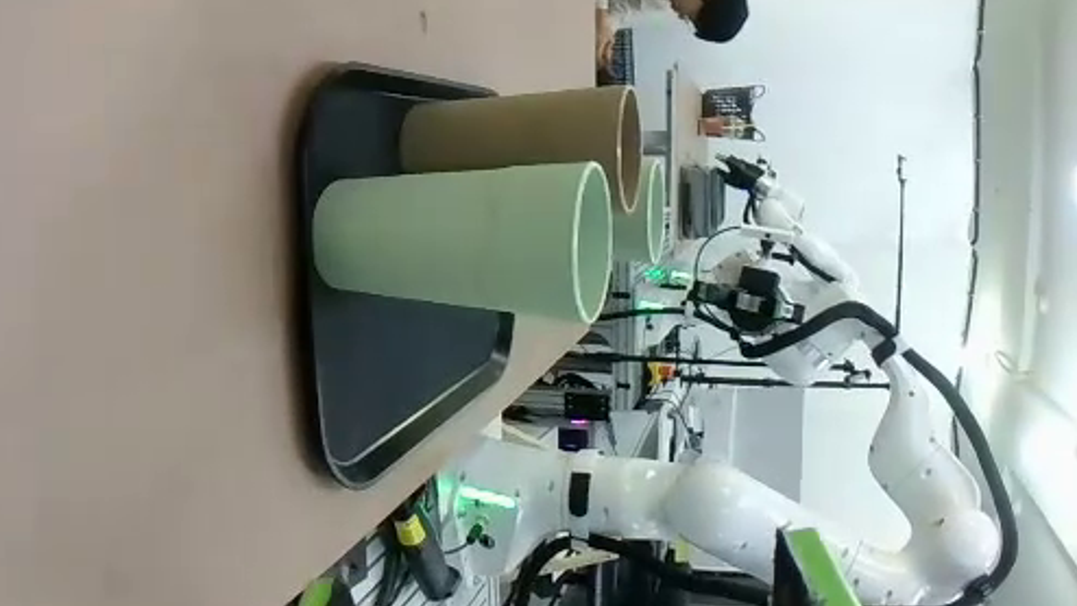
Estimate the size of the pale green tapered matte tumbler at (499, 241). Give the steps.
Actual size ≈ 16.3 cm
Endpoints: (312, 241), (609, 241)
Apparent size = 609 − 312 = 297 px
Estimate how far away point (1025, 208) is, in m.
3.477
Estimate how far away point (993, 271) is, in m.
3.500
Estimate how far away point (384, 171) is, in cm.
49.4
